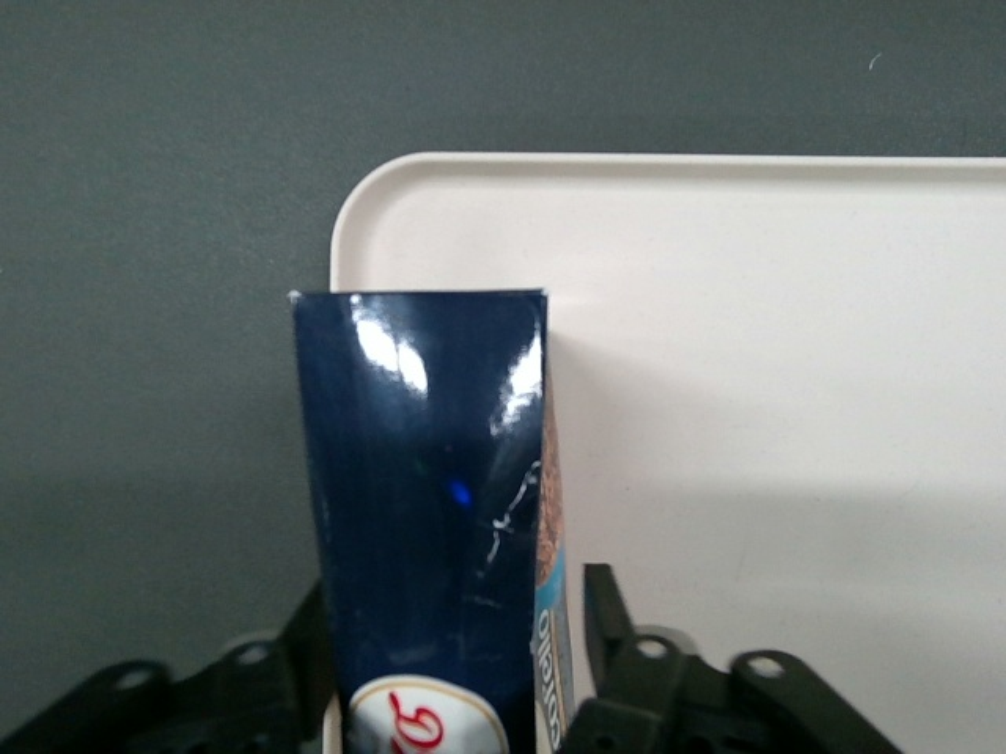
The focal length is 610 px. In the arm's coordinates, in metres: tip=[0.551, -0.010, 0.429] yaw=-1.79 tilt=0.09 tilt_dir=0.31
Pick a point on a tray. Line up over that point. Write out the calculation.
Tray: at (755, 314)
Going straight down, the gripper lands at: (462, 580)
Gap right in the picture ~ 0.095 m
Gap up in the picture ~ 0.070 m
Picture right, in the arm's axes = (cos(yaw), sin(yaw)) = (cos(-1.79), sin(-1.79)) = (-0.217, -0.976)
Picture up, in the arm's axes = (-sin(yaw), cos(yaw)) = (0.976, -0.217)
Move = gap right * picture right + gap up * picture up = 0.095 * (-0.217, -0.976) + 0.070 * (0.976, -0.217) = (0.048, -0.108) m
Target = tip + move = (0.551, -0.010) + (0.048, -0.108) = (0.599, -0.118) m
Length of the move = sqrt(0.048**2 + (-0.108)**2) = 0.118 m
Lined up before the move (within 0.02 m)? 0.118 >= 0.02, so no
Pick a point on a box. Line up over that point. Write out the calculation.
Box: at (426, 473)
Going straight down, the gripper lands at: (462, 580)
Gap right in the picture ~ -0.001 m
Gap up in the picture ~ 0.039 m
Picture right, in the arm's axes = (cos(yaw), sin(yaw)) = (cos(-1.79), sin(-1.79)) = (-0.217, -0.976)
Picture up, in the arm's axes = (-sin(yaw), cos(yaw)) = (0.976, -0.217)
Move = gap right * picture right + gap up * picture up = -0.001 * (-0.217, -0.976) + 0.039 * (0.976, -0.217) = (0.038, -0.007) m
Target = tip + move = (0.551, -0.010) + (0.038, -0.007) = (0.589, -0.017) m
Length of the move = sqrt(0.038**2 + (-0.007)**2) = 0.039 m
Lined up before the move (within 0.02 m)? 0.039 >= 0.02, so no
